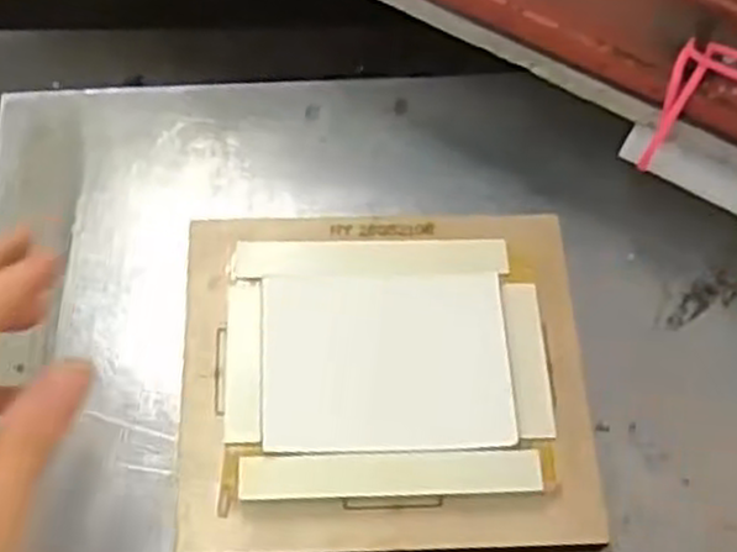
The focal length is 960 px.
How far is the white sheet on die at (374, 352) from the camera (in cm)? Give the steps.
Edge pixels: (261, 365), (510, 365)
True size ≈ 10.9 cm
Apparent size = 510 − 261 = 249 px
Depth = focal length × true size ÷ apparent size = 960 × 10.9 ÷ 249 = 42.0 cm
